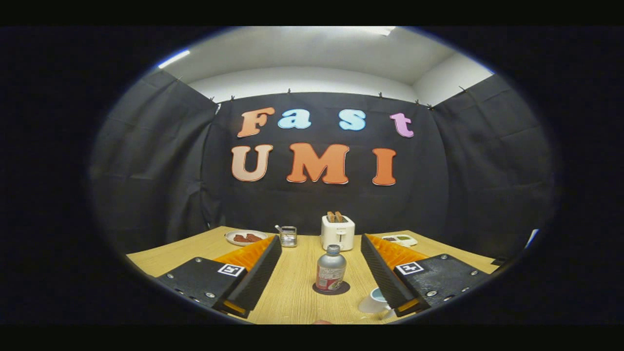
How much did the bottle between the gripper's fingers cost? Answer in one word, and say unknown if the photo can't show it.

Unknown

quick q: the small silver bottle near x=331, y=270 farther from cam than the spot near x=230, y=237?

no

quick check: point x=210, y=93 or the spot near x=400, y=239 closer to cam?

the spot near x=400, y=239

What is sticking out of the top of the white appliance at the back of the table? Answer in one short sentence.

Two slices of toast are in the top of the white toaster.

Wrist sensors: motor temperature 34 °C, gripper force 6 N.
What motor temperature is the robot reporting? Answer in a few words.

34 °C

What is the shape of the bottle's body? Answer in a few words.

Roughly cylindrical

